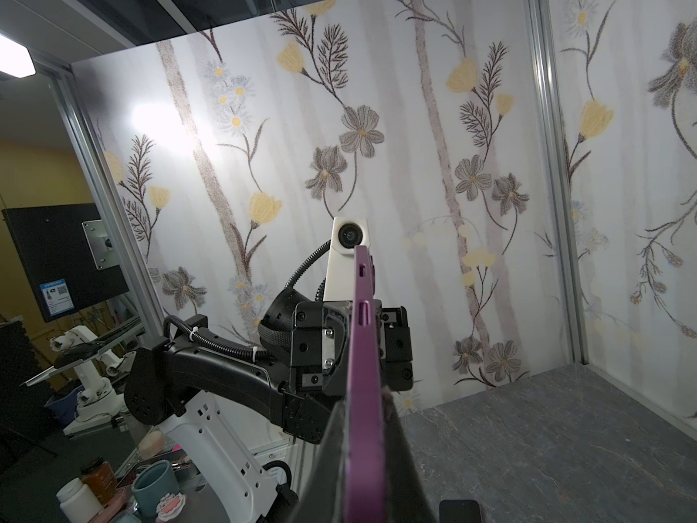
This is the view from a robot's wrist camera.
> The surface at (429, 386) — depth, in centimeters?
~81.4 cm
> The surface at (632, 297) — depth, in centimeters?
~60.9 cm
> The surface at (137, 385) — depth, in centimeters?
~38.5 cm
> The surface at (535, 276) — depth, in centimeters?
~76.5 cm
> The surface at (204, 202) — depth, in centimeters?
~69.6 cm
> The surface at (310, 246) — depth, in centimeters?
~72.6 cm
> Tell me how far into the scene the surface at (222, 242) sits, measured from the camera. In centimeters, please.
~71.6 cm
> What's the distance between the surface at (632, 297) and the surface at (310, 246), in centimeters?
~72.2 cm
